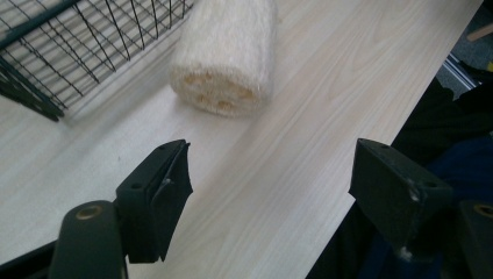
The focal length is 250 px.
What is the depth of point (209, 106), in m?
0.18
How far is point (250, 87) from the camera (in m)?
0.14
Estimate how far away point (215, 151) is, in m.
0.19
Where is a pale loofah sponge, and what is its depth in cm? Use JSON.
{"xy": [223, 55], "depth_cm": 13.8}
